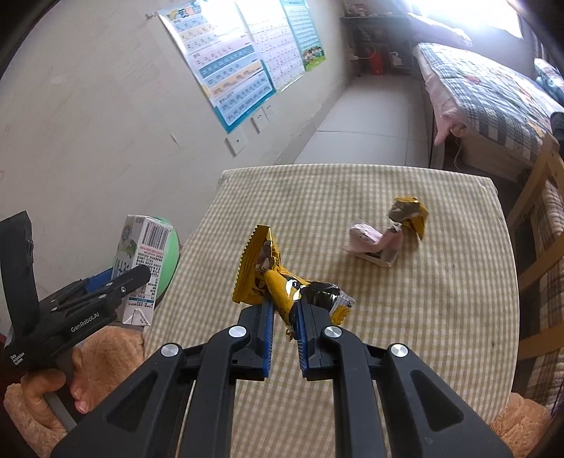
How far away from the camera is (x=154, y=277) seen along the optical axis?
0.620 feet

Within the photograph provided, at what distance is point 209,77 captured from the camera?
0.585 metres

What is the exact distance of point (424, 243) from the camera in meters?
0.239

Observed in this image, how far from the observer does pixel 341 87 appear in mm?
1526

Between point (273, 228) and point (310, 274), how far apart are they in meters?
0.100

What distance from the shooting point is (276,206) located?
358 millimetres

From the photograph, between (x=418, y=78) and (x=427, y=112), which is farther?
(x=418, y=78)

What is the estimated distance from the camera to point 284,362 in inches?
8.60

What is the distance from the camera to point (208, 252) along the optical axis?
348 millimetres

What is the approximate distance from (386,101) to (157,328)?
1870 mm

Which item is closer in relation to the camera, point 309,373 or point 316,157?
point 309,373

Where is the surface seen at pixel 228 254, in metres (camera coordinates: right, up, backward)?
(-0.085, -0.029, -0.332)

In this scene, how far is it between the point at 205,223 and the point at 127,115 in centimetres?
41.9

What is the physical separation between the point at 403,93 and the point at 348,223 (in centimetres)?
183.9

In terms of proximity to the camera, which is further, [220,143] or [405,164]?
[405,164]

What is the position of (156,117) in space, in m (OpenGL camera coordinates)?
(-0.374, 0.353, -0.491)

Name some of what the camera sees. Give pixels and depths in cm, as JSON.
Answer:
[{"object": "table", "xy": [440, 317], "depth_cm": 18.5}, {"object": "yellow wrapper", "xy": [267, 278], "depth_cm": 11.5}]

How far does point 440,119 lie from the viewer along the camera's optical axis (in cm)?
41.4
